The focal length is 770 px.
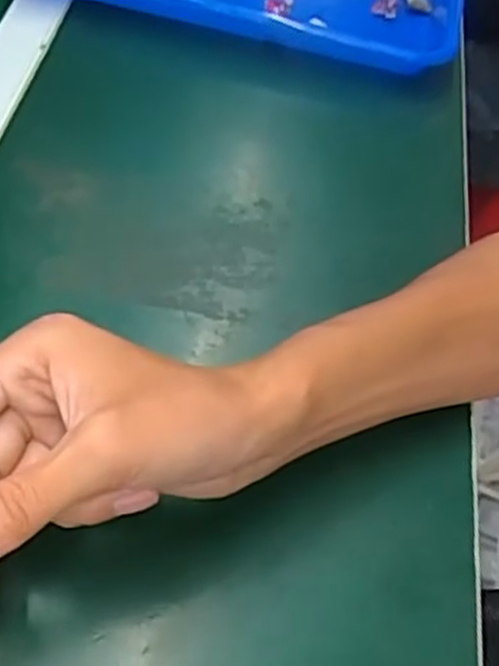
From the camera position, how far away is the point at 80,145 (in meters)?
0.493

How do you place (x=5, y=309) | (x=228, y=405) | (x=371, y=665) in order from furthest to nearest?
1. (x=5, y=309)
2. (x=371, y=665)
3. (x=228, y=405)

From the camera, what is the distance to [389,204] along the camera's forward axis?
0.512m

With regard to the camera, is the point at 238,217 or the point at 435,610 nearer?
the point at 435,610

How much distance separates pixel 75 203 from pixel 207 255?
8.6cm

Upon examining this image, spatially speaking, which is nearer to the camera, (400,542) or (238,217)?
(400,542)

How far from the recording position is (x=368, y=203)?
1.671 feet

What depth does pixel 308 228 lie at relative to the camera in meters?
0.480

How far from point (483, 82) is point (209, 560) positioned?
764 mm

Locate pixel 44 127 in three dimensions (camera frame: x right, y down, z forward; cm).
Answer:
(-13.3, -13.3, 49.7)

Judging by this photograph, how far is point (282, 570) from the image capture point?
0.336 metres

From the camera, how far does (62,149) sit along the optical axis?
1.593 ft

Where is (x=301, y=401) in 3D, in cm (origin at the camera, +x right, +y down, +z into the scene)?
(2.0, 2.7, 30.3)

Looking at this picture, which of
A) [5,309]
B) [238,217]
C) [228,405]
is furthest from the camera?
[238,217]

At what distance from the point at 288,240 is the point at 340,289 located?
44mm

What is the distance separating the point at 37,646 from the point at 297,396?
0.145m

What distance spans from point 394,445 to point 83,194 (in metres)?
0.236

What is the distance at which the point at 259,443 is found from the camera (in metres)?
0.292

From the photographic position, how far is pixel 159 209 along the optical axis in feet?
1.522

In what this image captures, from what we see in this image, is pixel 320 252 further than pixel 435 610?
Yes

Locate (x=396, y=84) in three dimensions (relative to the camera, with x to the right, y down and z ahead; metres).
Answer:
(0.106, -0.180, 0.584)

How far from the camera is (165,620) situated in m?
0.314

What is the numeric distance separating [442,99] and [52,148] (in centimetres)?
27.4
